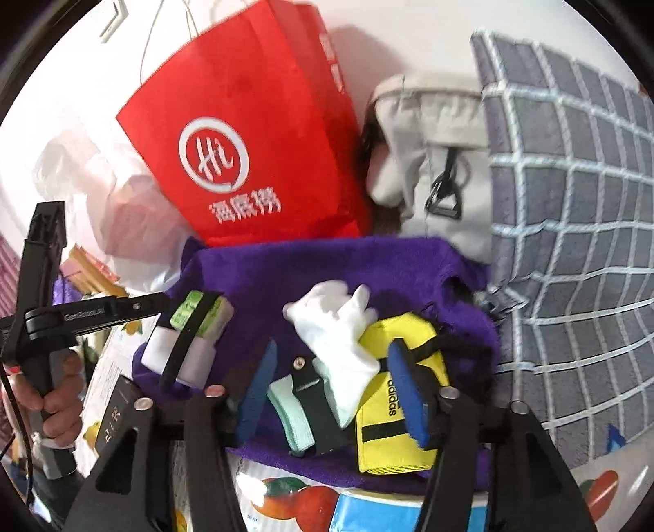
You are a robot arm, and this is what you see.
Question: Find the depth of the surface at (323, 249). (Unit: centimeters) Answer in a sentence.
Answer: The depth of the surface at (323, 249) is 25.8 cm.

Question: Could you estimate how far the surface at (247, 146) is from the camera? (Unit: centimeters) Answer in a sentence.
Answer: The depth of the surface at (247, 146) is 19.2 cm.

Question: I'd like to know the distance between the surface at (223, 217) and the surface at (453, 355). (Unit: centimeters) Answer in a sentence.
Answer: The vector from the surface at (223, 217) to the surface at (453, 355) has a length of 27.1 cm.

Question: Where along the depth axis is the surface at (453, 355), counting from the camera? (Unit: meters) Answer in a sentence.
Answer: The surface at (453, 355) is at a depth of 0.143 m.

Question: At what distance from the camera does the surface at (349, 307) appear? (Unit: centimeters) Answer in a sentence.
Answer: The camera is separated from the surface at (349, 307) by 17.1 cm.

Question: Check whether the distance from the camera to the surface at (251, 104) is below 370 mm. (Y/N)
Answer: Y.

